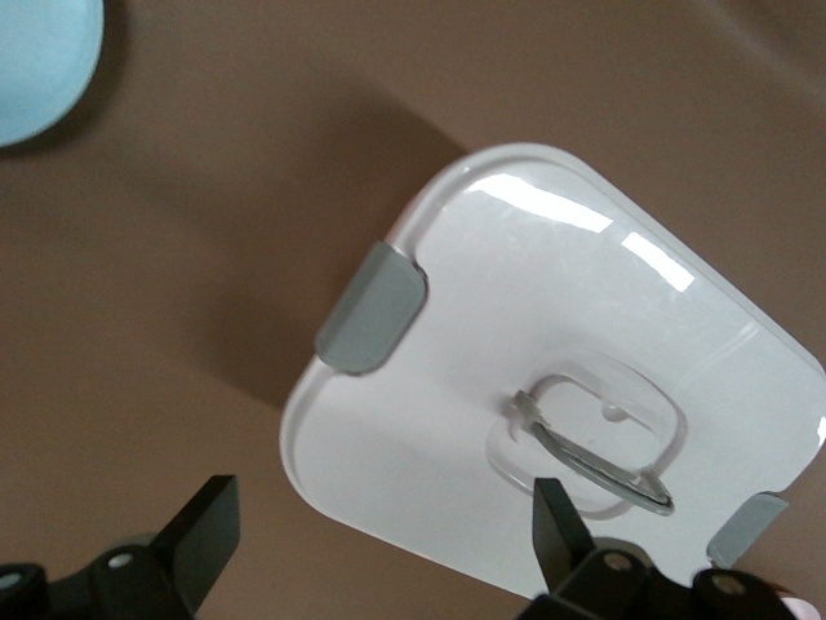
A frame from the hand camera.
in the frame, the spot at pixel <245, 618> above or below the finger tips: below
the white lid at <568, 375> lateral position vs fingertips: right: 0.09 m
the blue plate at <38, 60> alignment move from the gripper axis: left: 0.22 m / up: 0.21 m
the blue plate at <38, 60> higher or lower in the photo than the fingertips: higher
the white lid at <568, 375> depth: 0.28 m
